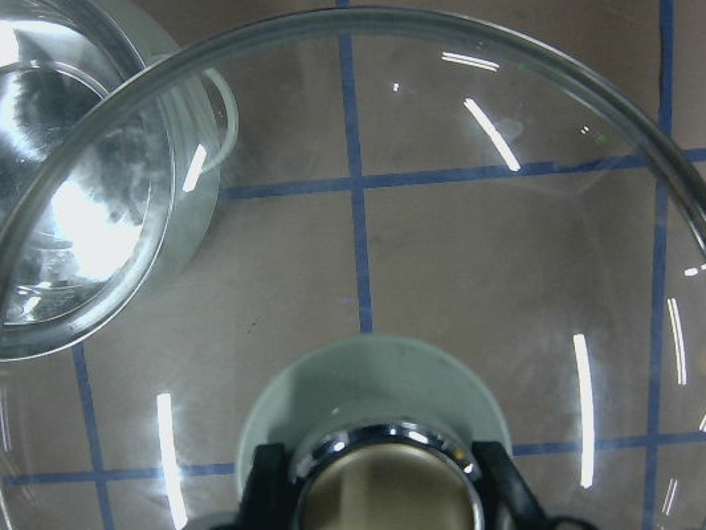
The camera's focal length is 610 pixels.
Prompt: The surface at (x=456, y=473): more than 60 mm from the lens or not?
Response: Yep

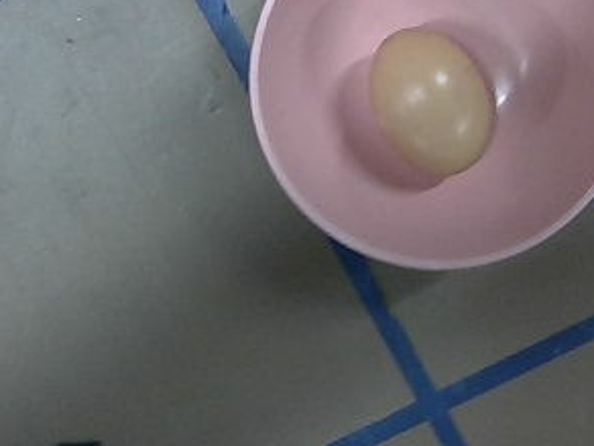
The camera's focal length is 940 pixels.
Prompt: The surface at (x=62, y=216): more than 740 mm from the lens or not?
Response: Nope

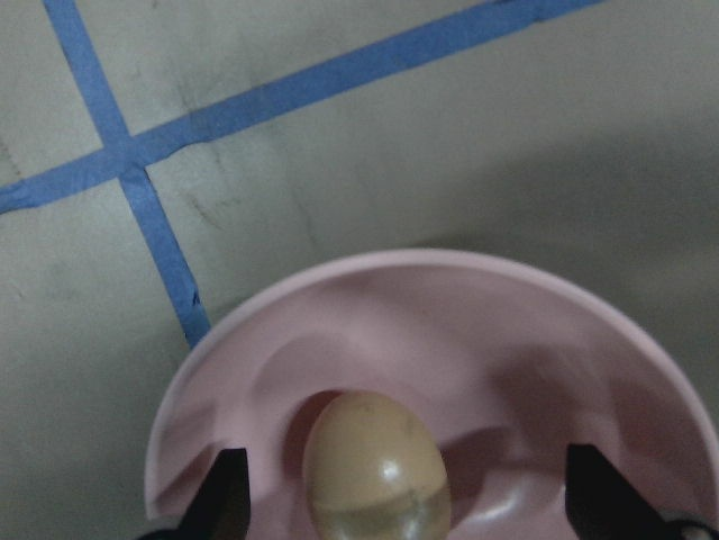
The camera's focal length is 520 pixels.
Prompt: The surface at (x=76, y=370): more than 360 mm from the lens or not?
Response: Nope

